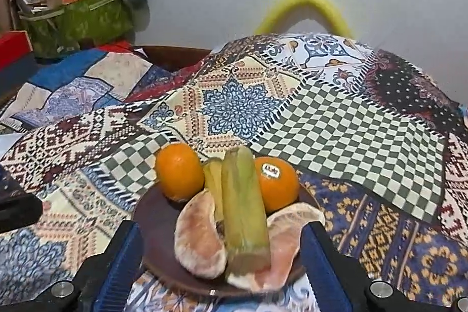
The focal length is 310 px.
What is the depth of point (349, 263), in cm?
8.8
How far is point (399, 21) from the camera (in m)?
1.10
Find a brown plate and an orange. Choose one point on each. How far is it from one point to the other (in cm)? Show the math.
Brown plate: at (156, 215), depth ≈ 32.3 cm
Orange: at (179, 169), depth ≈ 31.9 cm
Offset in the image plane ≈ 5.5 cm
Depth offset = 32.3 - 31.9 = 0.4 cm
Straight-line distance = sqrt(offset in the image plane^2 + depth offset^2) = sqrt(5.5^2 + 0.4^2) = 5.5 cm
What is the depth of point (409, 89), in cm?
48.3
